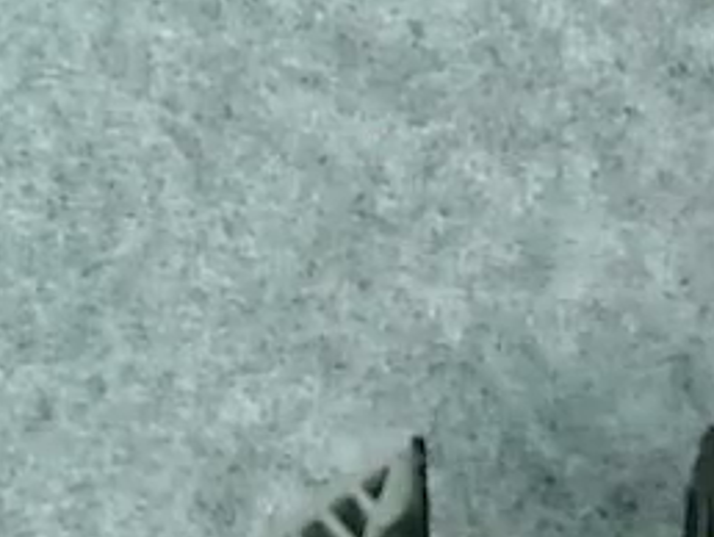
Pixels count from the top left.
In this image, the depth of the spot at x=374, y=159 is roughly 7.2 inches.
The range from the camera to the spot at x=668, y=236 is 6.9 inches.
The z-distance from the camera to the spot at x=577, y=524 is 6.8 inches.
